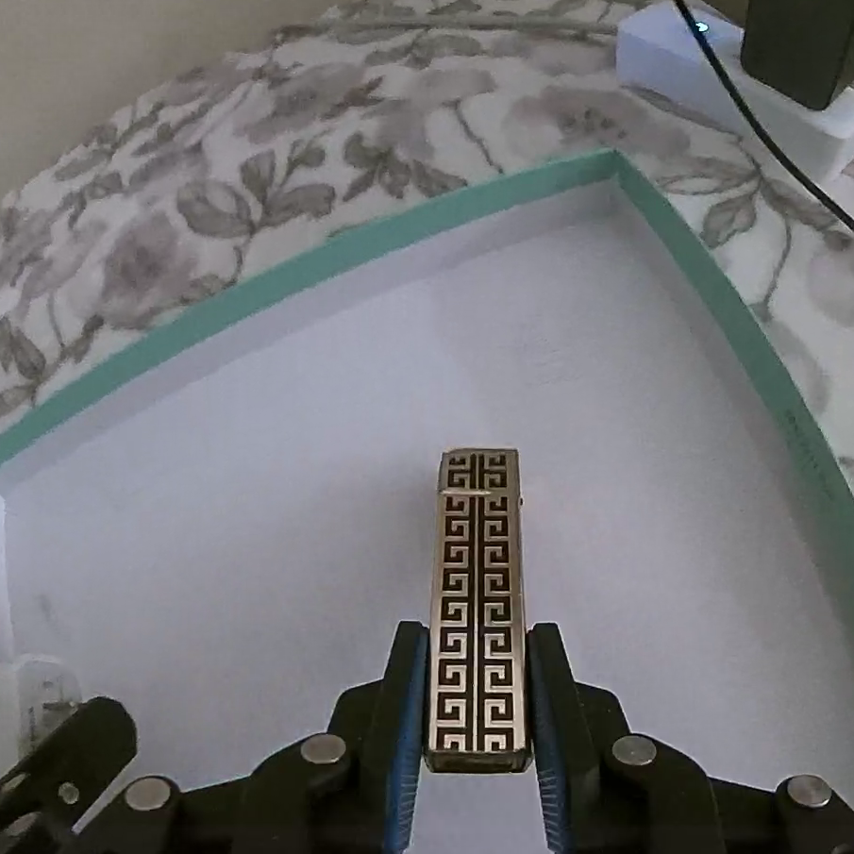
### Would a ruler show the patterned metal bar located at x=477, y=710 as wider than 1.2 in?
no

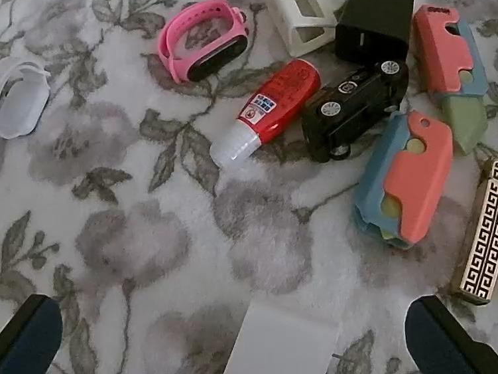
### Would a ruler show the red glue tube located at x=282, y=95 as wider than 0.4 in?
yes

